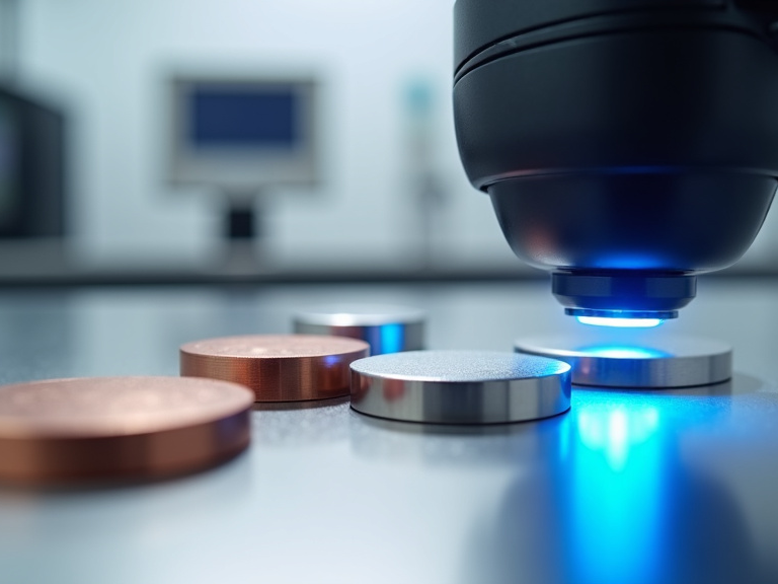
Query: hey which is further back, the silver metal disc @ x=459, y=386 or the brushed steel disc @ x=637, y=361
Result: The brushed steel disc
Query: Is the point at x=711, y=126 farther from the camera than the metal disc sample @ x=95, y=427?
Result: Yes
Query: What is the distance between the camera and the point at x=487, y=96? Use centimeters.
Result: 14 cm
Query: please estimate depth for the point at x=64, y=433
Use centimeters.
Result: 10 cm
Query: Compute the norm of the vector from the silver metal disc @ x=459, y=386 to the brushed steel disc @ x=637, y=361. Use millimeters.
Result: 39 mm
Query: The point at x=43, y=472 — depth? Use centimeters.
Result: 10 cm
